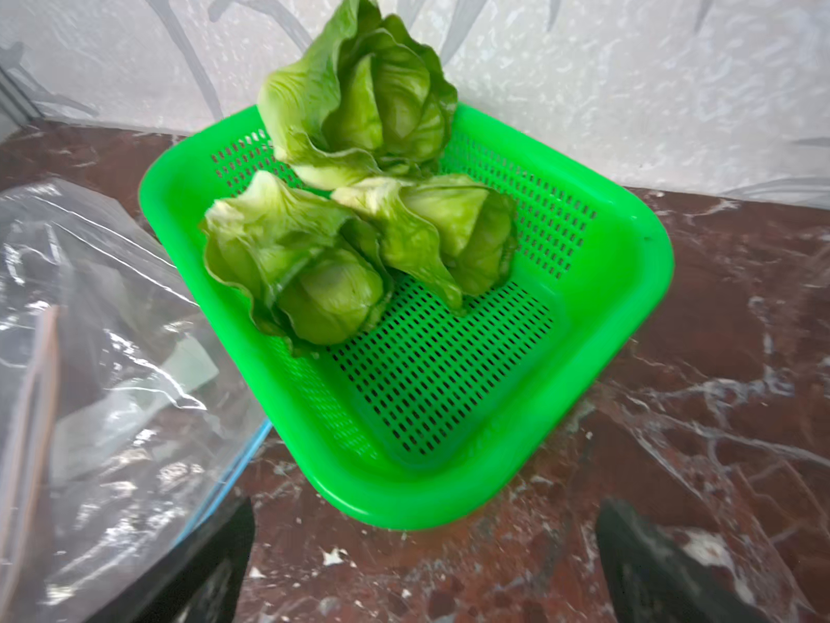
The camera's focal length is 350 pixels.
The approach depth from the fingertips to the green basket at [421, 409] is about 15.2 cm.
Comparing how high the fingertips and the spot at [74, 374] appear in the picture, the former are lower.
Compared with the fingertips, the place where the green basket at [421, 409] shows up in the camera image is higher.
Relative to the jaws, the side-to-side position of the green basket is 0.3 cm to the left.
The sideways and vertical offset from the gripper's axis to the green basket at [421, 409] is 0.3 cm to the left and 9.8 cm down.
